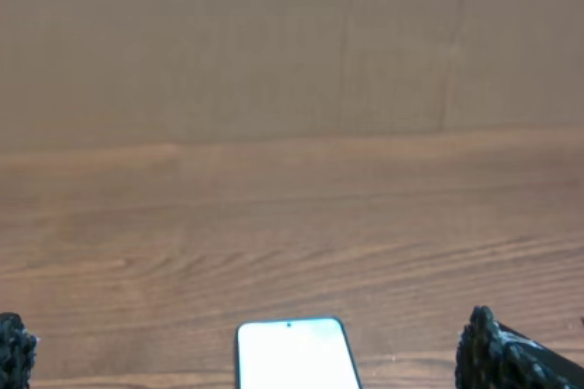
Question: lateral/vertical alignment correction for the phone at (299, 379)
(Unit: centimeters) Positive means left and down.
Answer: -3, +17

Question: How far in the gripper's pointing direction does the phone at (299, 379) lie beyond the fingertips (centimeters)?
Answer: 13

